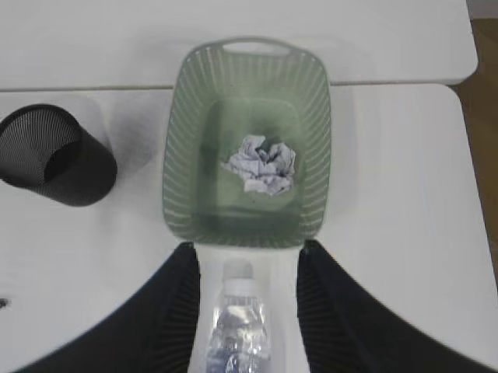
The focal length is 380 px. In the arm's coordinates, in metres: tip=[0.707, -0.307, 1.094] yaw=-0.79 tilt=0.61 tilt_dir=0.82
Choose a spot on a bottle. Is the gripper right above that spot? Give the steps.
Bottle: pixel (239, 342)
Where the gripper would land: (248, 246)
Offset right in the image ≈ -0.010 m
Offset up in the image ≈ -0.085 m
Image right, in the arm's axes = (cos(yaw), sin(yaw)) = (cos(-0.79), sin(-0.79)) = (0.704, -0.710)
Image up, in the arm's axes = (-sin(yaw), cos(yaw)) = (0.710, 0.704)
Move = offset right × image right + offset up × image up = -0.010 × (0.704, -0.710) + (-0.085) × (0.710, 0.704) = (-0.067, -0.053) m
Target = tip + move = (0.707, -0.307) + (-0.067, -0.053) = (0.640, -0.360) m
Length of the move = √((-0.067)² + (-0.053)²) = 0.085 m
Lined up (within 0.02 m)? 0.085 ≥ 0.02, so no
